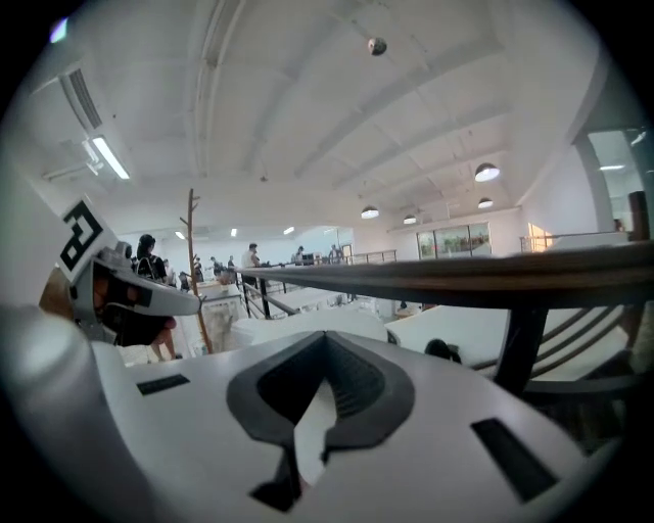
- How much distance separates the camera from the spot at pixel (241, 187)?
- about 349 cm
- Depth reading at the spot at pixel (458, 165)?
- about 322 cm
- How far is the spot at pixel (294, 174) from where the picture was taken?
- about 404 cm
- Distance of the spot at pixel (259, 202) relative to the spot at pixel (458, 165)?
- about 570 cm
- What's the depth to the spot at pixel (259, 202)?
- about 378 cm
- What is the depth value of the spot at pixel (325, 232)?
- about 547 cm
- In three-dimensional space, how far apart are the spot at pixel (347, 246) and the spot at pixel (241, 187)?
- about 387 cm
- distance camera the spot at pixel (356, 139)
- about 298 cm
